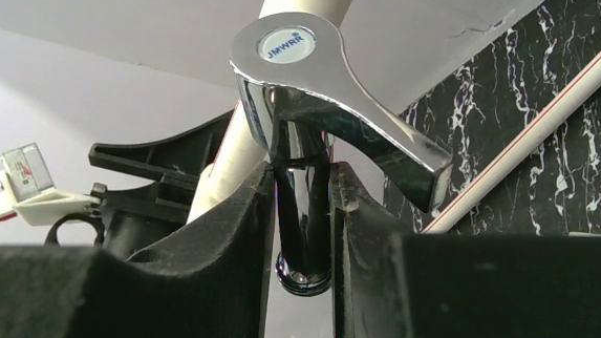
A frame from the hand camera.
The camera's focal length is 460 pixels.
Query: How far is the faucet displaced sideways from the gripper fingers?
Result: Right 0.1 inches
